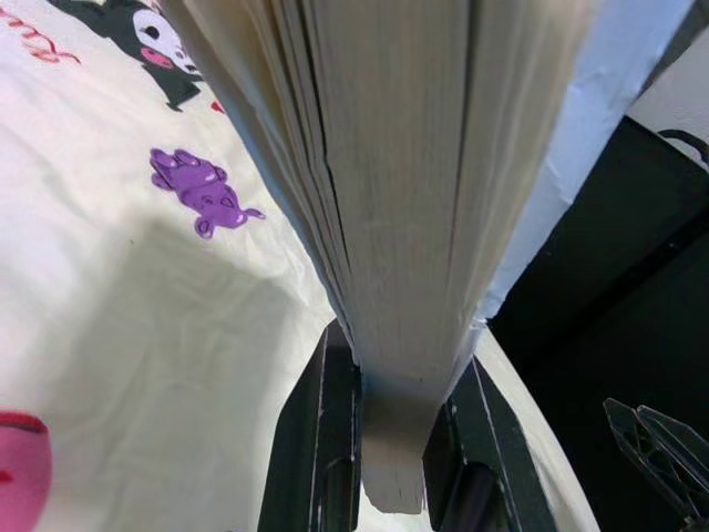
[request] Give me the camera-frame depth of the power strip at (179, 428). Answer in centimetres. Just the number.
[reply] not in view
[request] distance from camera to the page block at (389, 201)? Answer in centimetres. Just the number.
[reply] 6
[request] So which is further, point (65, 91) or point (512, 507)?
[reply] point (65, 91)
